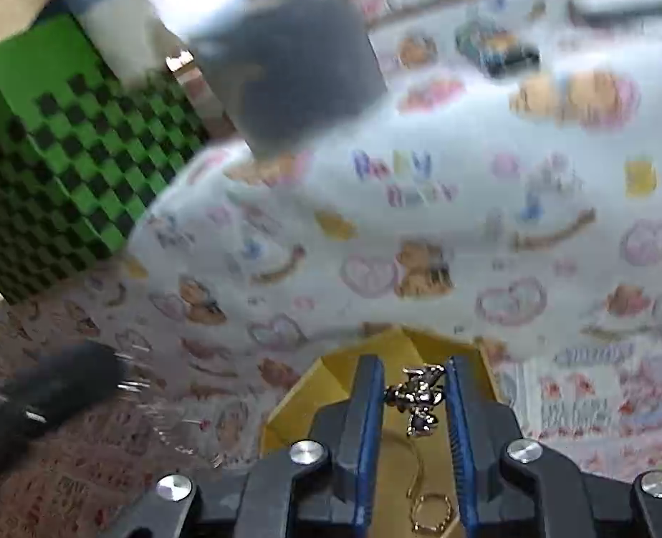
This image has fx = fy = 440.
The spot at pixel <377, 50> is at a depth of 9.4 inches.
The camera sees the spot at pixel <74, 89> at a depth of 7.8 inches.
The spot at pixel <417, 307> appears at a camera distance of 8.6 inches.
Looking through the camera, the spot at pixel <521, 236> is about 6.7 inches away.
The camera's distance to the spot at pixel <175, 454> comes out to 11.3 inches.
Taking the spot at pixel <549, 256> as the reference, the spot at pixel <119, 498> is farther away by 3.8 inches.
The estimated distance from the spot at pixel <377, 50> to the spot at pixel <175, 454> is 11.9 inches.
